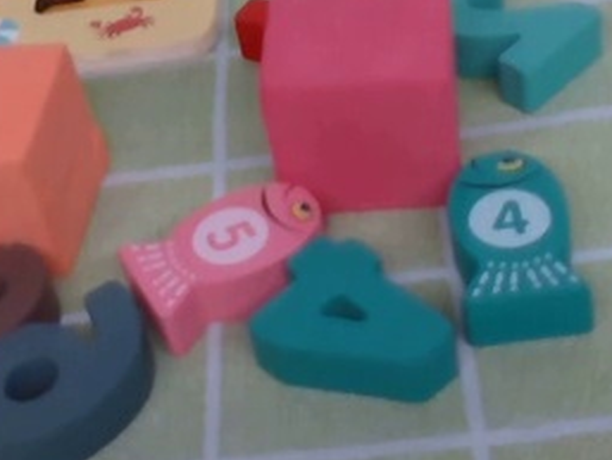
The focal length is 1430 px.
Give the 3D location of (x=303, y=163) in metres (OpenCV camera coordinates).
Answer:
(-0.001, -0.016, 0.354)

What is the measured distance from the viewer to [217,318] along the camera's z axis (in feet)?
1.122

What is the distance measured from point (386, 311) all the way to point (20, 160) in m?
0.091

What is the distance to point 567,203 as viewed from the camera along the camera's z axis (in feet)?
1.166

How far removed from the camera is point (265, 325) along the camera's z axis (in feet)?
1.067

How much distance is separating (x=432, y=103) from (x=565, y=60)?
0.061m

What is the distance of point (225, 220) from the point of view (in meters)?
0.349

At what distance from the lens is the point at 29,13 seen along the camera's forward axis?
0.428 metres

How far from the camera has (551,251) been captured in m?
0.327

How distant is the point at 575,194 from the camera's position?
0.359 m

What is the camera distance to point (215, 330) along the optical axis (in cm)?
34.2

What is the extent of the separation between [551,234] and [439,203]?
3.8cm

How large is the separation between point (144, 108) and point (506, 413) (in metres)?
0.140

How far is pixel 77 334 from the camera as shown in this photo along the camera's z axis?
1.095 feet

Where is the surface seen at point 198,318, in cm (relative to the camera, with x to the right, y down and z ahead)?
(-2.5, 2.1, 34.0)

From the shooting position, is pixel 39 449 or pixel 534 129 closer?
pixel 39 449

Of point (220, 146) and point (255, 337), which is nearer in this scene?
point (255, 337)

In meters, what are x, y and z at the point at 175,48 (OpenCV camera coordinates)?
(-0.038, -0.052, 0.412)

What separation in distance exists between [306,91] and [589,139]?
8.1cm

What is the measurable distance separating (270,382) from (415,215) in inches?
2.37
